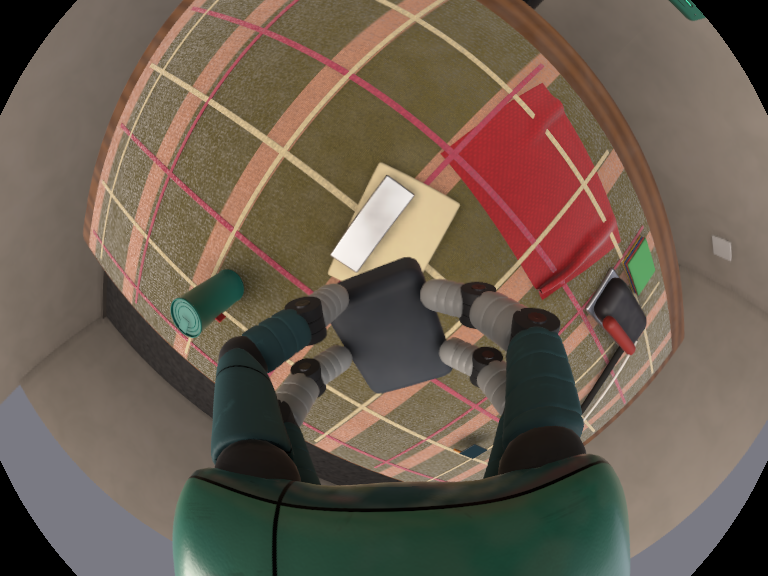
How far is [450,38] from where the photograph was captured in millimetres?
223

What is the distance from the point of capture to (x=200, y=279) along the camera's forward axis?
1.192 ft

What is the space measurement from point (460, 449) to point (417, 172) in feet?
1.986

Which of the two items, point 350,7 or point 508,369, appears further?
point 350,7

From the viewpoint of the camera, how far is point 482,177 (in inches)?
11.89

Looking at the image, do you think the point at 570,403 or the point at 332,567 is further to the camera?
the point at 570,403

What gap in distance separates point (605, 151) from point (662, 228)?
0.874ft

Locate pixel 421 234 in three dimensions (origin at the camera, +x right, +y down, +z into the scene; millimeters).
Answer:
(49, -70, 327)

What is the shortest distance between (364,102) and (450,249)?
0.234 meters

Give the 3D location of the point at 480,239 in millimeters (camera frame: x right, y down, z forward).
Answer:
(136, -68, 335)

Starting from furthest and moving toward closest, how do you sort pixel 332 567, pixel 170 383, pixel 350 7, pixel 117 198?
pixel 170 383
pixel 117 198
pixel 350 7
pixel 332 567

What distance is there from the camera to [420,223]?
32.1 cm

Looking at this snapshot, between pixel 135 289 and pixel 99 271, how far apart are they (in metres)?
1.903

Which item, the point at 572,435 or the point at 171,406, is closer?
the point at 572,435

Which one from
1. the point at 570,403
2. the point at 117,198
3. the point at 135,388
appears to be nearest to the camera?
the point at 570,403

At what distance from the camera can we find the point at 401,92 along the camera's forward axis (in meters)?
0.263

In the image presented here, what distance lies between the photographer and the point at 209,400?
1593 millimetres

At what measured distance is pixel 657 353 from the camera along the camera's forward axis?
1.407 ft

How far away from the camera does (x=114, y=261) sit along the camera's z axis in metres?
0.348

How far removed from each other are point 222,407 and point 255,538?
0.122ft

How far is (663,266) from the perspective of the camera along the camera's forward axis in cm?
33.5

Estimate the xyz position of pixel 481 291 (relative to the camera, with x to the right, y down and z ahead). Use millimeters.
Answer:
(41, 1, 101)

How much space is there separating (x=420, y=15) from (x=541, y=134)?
25.0 cm
